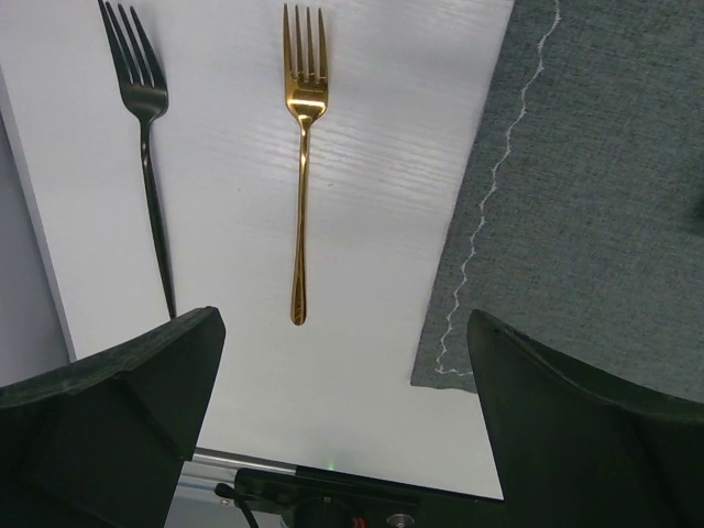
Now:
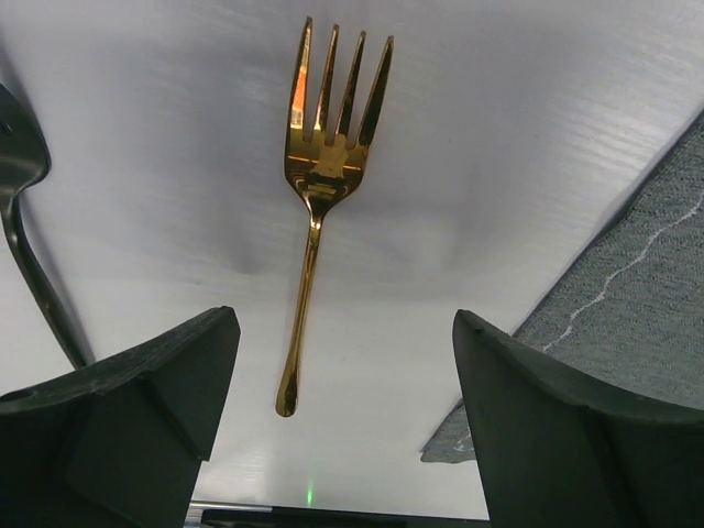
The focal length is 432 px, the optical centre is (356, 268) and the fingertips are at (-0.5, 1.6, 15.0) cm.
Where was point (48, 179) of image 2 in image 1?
[165, 116]
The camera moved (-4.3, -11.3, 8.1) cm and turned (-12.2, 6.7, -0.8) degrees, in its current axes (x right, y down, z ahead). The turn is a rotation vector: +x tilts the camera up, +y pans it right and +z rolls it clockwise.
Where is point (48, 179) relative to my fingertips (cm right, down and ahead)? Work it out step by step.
In image 1: (165, 116)
Lens distortion: small
Without the rotation = (165, 116) rotated by (12.2, -6.7, 0.8) degrees = (78, -16)
Disparity in y = -16 - 179 = -195 px
Pixels from centre = -16 - 268 = -284 px
Depth = (focal length * move down - pixels from centre * move ahead) / disparity = (432 * (-11.3) - (-284) * 8.1) / (-195) = (-4881.6 - (-2300.4)) / (-195) = -2581.2 / (-195) = 13.2 cm
Right of the camera = (x - centre x) * depth / focal length = (48 - 356) * 13.2 / 432 = -9.4 cm
Down from the camera = (y - centre y) * depth / focal length = (179 - 268) * 13.2 / 432 = -2.7 cm
Offset = (right, down, depth) - fingertips = (-9.4, -2.7, 13.2) - (-0.5, 1.6, 15.0) = (-8.9, -4.3, -1.8) cm
Between the fingers? no
